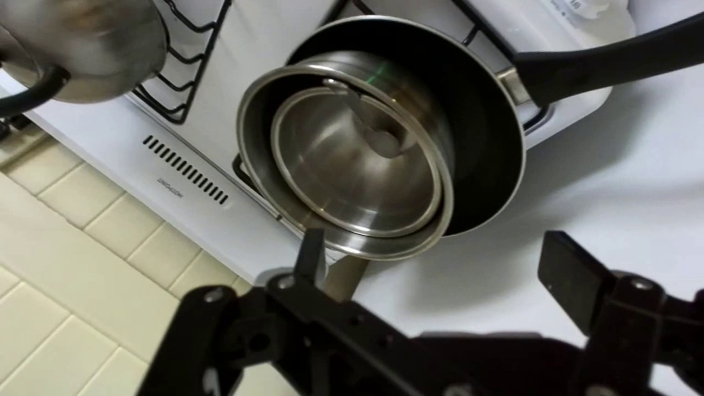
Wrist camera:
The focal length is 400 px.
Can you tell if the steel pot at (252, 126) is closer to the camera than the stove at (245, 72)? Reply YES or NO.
YES
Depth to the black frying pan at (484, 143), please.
approximately 40.3 centimetres
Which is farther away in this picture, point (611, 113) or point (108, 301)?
point (108, 301)
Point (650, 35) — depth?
approximately 23.9 centimetres
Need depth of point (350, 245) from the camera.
approximately 44.0 centimetres
